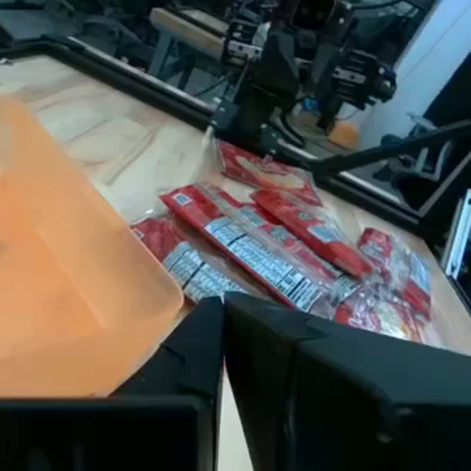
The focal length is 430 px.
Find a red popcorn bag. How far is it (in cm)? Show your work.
Location: (310, 223)
Edges: (270, 190), (369, 273)
Apparent size = √((369 - 270)² + (273 - 190)²) = 129 px
Actual size ≈ 15.9 cm
Depth = focal length · actual size / apparent size = 430 · 15.9 / 129 = 53.0 cm
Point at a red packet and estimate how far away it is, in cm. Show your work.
Location: (289, 285)
Edges: (174, 190), (315, 304)
Apparent size = √((315 - 174)² + (304 - 190)²) = 181 px
Actual size ≈ 16.4 cm
Depth = focal length · actual size / apparent size = 430 · 16.4 / 181 = 39.0 cm
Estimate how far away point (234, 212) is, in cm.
42.6
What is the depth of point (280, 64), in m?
0.54
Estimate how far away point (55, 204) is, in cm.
33.4
